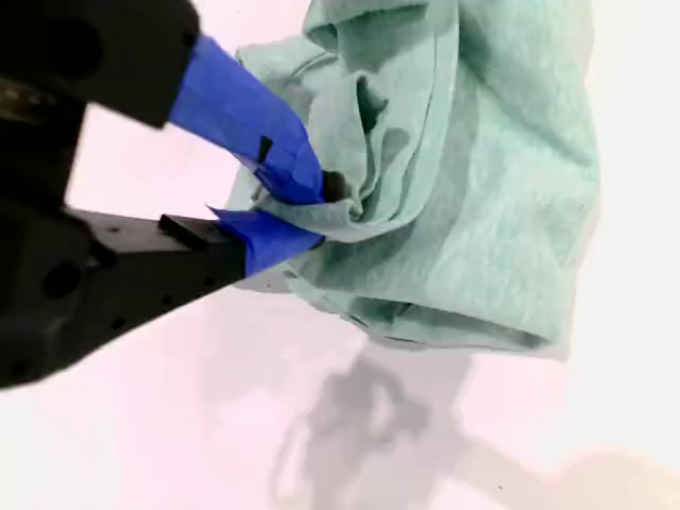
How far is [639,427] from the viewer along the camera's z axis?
0.10 metres

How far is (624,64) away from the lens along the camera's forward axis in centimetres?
12.0

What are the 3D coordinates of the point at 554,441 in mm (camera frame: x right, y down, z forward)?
(57, 49, 112)

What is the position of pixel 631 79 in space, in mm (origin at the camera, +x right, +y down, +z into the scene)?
(83, -52, 120)

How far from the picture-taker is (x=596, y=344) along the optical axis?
108mm

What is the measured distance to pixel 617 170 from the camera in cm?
11.9

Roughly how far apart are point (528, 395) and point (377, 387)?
0.153ft

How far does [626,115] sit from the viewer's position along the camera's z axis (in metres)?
0.12

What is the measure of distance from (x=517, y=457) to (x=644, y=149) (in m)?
0.09

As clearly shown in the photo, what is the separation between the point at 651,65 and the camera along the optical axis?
11.7 cm

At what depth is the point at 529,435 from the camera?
11.4cm

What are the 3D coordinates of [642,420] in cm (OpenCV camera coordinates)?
(7.5, 4.0, 10.3)

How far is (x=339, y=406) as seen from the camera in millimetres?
146

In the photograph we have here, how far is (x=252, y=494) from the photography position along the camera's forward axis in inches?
6.66

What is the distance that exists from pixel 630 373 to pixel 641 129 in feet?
0.22
